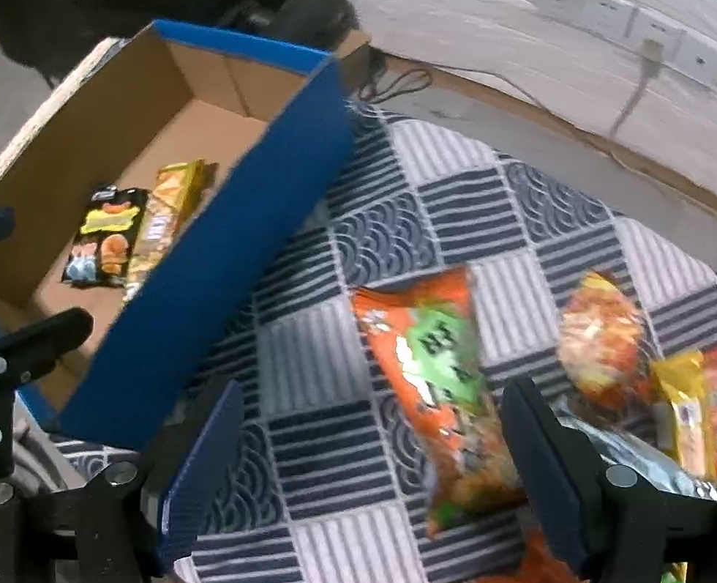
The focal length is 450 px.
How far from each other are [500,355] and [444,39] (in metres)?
0.732

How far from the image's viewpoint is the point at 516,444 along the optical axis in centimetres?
10.1

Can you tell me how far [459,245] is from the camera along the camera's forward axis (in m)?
0.322

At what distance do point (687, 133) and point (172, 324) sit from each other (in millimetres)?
840

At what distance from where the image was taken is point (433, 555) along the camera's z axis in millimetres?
253

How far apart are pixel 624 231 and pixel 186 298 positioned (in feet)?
1.043

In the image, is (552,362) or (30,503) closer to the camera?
(30,503)

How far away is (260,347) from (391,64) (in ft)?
2.670

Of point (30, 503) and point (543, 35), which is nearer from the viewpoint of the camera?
point (30, 503)

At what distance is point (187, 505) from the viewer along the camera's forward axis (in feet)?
0.259

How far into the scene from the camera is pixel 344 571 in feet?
0.815

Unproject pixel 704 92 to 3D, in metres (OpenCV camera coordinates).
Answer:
(0.568, -0.319, 0.525)

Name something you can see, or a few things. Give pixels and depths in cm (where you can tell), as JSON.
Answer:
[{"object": "orange-green bag", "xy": [435, 376], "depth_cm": 24.3}, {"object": "silver bag", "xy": [640, 460]}]

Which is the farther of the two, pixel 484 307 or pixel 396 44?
pixel 396 44

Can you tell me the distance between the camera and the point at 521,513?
0.260m

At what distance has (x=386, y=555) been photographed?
0.254 metres

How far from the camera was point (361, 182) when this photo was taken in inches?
14.39

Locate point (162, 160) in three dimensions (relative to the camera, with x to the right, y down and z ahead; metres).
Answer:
(-0.197, -0.129, 0.410)
